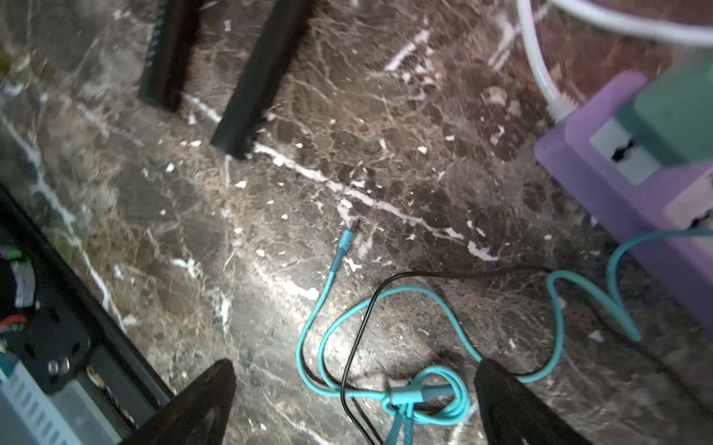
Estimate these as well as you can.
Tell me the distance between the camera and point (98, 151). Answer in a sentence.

Its depth is about 0.228 m.

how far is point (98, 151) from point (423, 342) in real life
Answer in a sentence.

They're about 0.320 m apart.

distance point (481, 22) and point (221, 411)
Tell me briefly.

Estimated: 0.256 m.

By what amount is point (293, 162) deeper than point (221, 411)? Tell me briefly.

By about 0.112 m.

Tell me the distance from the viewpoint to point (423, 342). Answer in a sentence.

It's roughly 0.179 m from the lens.

